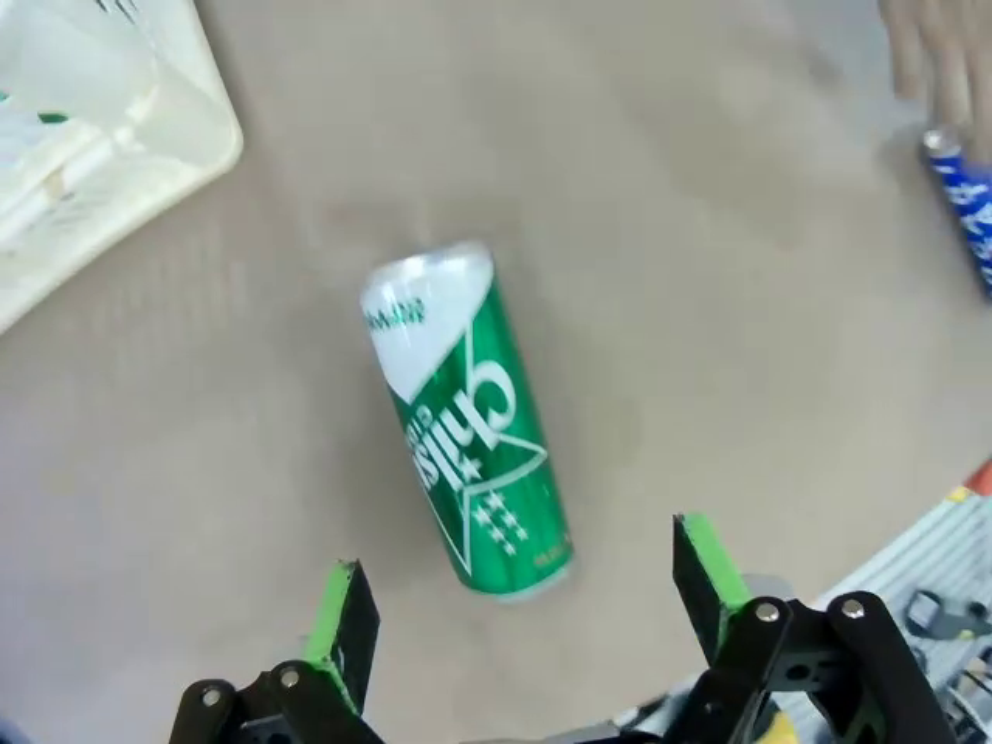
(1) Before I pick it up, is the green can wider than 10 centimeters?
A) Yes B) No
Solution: B) No
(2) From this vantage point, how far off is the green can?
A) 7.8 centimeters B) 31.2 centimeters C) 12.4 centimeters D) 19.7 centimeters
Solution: D) 19.7 centimeters
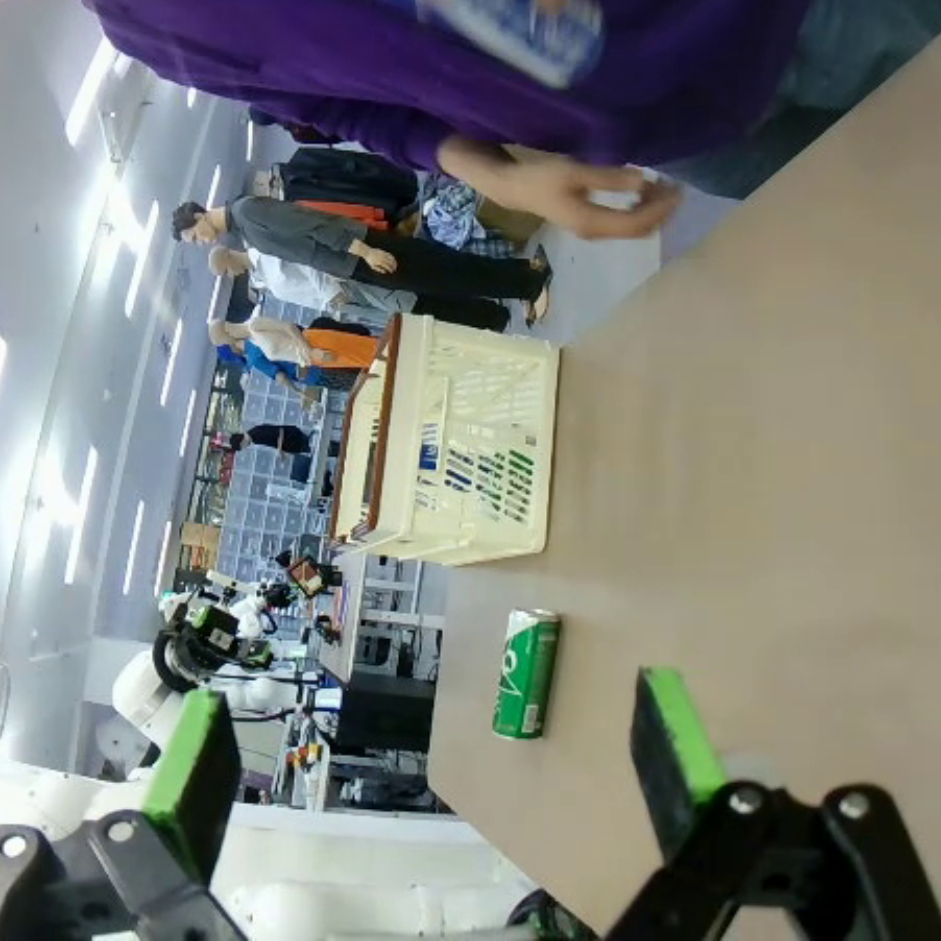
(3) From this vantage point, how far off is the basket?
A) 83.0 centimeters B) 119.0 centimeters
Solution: A) 83.0 centimeters
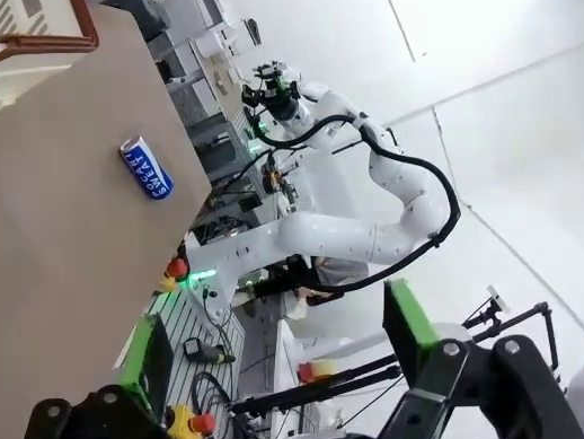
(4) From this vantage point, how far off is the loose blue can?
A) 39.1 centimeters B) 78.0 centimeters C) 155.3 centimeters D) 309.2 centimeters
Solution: B) 78.0 centimeters
